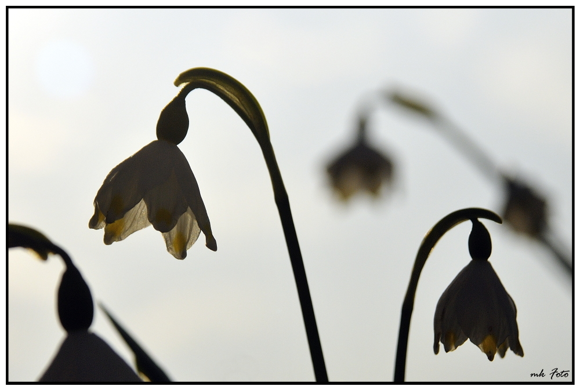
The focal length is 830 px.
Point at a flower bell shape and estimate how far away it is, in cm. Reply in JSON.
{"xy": [155, 191], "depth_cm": 15.0}
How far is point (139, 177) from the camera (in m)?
0.150
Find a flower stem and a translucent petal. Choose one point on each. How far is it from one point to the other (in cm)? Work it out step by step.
Flower stem: pixel (280, 193), depth ≈ 15.3 cm
Translucent petal: pixel (195, 199), depth ≈ 15.1 cm
Difference in the image plane ≈ 1.6 cm
Depth difference = 15.3 - 15.1 = 0.2 cm
Total distance = √(difference in the image plane² + depth difference²) = √(1.6² + 0.2²) = 1.6 cm
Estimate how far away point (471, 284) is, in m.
0.158
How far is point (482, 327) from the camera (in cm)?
15.6
